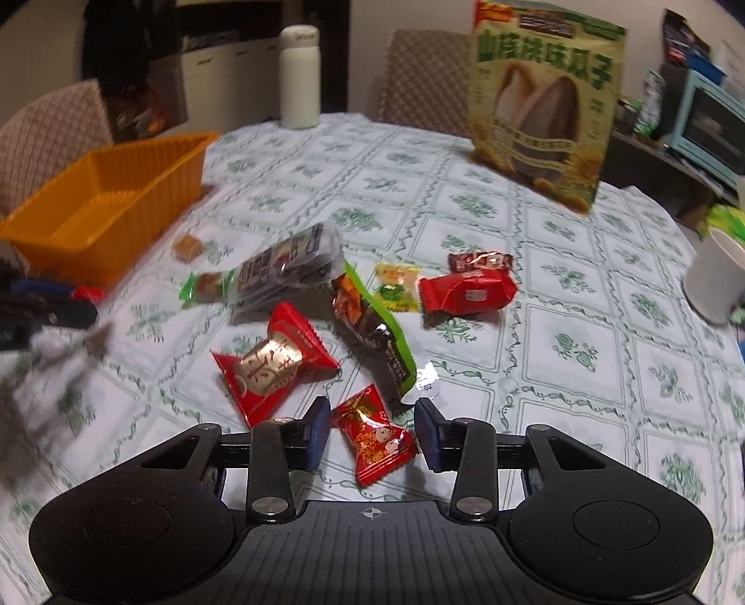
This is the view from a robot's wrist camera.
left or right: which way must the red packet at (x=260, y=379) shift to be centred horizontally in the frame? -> right
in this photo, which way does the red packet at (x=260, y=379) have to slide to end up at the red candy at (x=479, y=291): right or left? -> right
